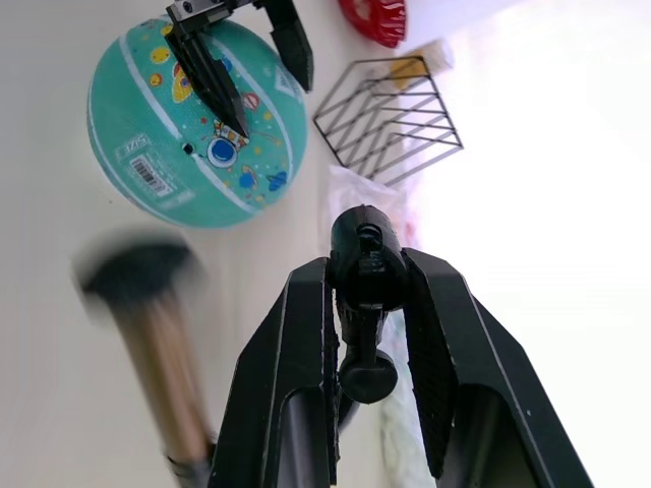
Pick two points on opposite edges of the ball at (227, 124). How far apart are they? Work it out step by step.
Real span ≈ 16.4 cm
Endpoints: (88, 117), (306, 129)
Span in the image = √((306 - 88)² + (129 - 117)²) = 218 px
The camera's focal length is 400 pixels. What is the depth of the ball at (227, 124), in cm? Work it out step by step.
Depth = focal length · real span / span in the image = 400 · 16.4 / 218 = 30.1 cm
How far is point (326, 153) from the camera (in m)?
0.575
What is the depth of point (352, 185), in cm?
59.8
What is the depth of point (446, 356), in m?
0.064
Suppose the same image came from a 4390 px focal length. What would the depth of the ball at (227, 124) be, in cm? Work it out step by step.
Depth = focal length · real span / span in the image = 4390 · 16.4 / 218 = 330.3 cm
